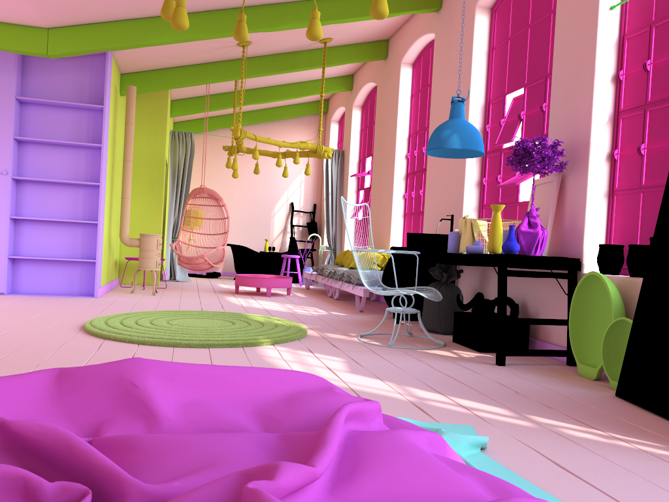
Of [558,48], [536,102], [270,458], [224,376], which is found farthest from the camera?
[536,102]

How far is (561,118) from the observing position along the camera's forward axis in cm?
475

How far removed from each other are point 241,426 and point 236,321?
4.07 m

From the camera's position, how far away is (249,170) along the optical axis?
42.3ft

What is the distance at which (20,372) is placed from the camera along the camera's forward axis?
127 inches

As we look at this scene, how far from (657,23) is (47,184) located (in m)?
6.61

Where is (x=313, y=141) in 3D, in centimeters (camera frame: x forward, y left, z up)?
(1323, 48, 265)

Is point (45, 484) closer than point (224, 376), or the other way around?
point (45, 484)

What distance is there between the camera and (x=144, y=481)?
0.95m

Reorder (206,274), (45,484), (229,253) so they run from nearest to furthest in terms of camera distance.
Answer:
(45,484), (206,274), (229,253)

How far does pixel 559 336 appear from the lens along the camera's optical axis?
4631 mm

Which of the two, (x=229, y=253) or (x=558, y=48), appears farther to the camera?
(x=229, y=253)

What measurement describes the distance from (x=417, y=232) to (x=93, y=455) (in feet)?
24.5

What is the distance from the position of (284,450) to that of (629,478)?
5.14 feet

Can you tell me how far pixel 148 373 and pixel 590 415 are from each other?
8.11ft

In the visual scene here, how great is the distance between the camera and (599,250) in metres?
4.25

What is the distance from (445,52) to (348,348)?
4.25 meters

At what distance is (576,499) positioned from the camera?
1.94 metres

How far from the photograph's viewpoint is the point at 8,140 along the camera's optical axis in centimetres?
679

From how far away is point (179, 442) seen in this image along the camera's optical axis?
108cm

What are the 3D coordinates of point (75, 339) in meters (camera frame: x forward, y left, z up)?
(4.29, 1.92, -0.61)

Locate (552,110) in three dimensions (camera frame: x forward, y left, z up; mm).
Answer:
(4877, -1834, 1236)

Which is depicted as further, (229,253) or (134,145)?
(229,253)
